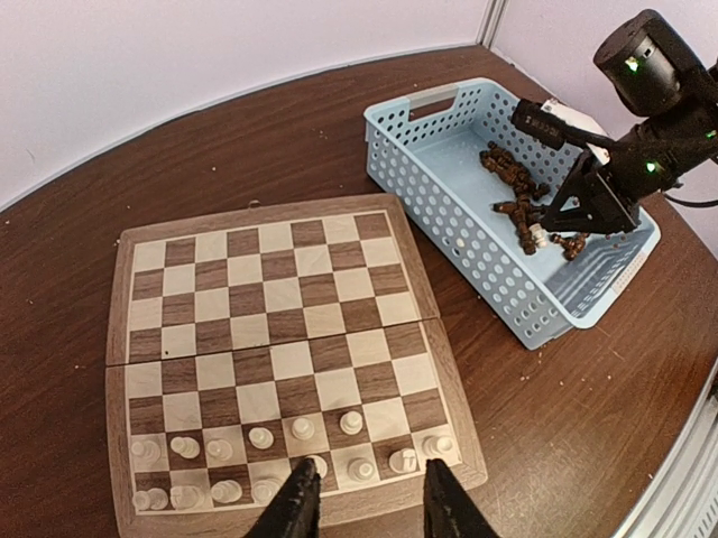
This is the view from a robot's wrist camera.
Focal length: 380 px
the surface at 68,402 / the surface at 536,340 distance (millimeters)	431
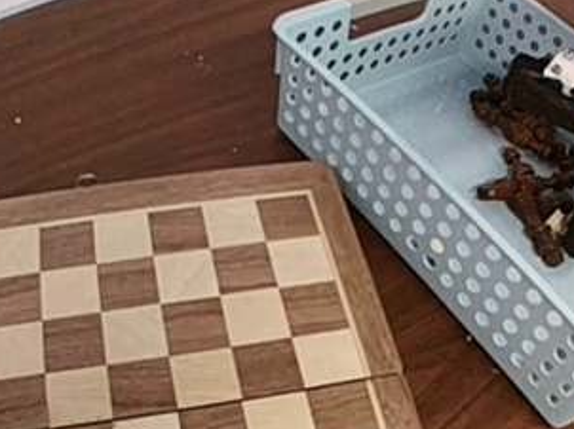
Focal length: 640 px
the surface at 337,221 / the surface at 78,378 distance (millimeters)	166
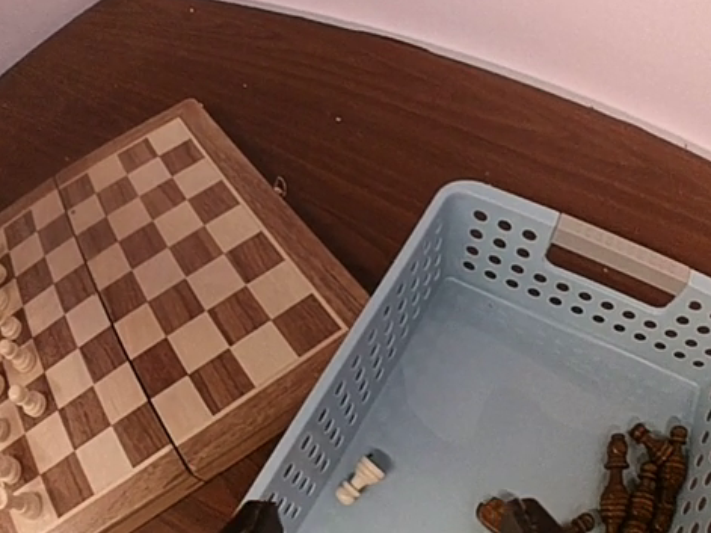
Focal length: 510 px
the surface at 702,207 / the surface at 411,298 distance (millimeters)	278
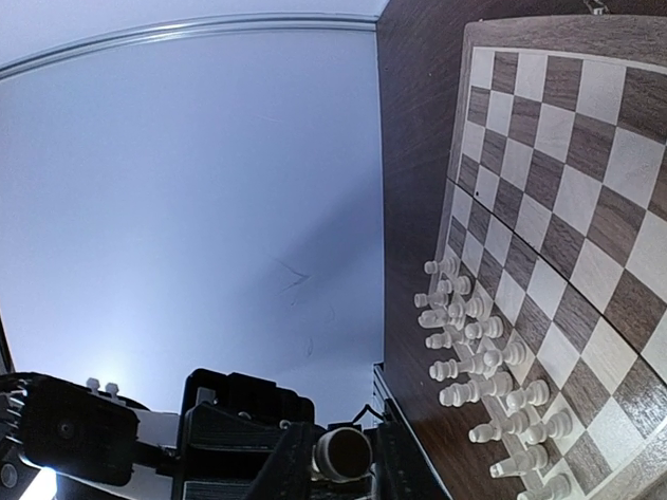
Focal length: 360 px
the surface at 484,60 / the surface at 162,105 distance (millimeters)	609
